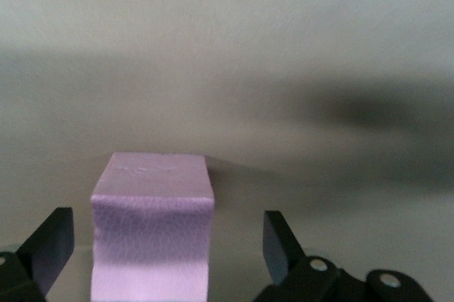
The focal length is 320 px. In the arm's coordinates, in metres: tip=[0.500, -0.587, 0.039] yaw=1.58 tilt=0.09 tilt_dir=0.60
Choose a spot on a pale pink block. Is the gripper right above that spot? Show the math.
Pale pink block: pixel (153, 236)
Going straight down, the gripper lands at: (169, 227)
Error right in the picture ≈ -0.007 m
Error up in the picture ≈ 0.003 m
Picture right, in the arm's axes = (cos(yaw), sin(yaw)) = (cos(1.58), sin(1.58)) = (-0.009, 1.000)
Picture up, in the arm's axes = (-sin(yaw), cos(yaw)) = (-1.000, -0.009)
Move = error right × picture right + error up × picture up = -0.007 × (-0.009, 1.000) + 0.003 × (-1.000, -0.009) = (-0.003, -0.007) m
Goal = tip + move = (0.500, -0.587) + (-0.003, -0.007) = (0.497, -0.594) m
Length of the move = √((-0.003)² + (-0.007)²) = 0.008 m
Lined up (within 0.02 m)? 0.008 < 0.02, so yes
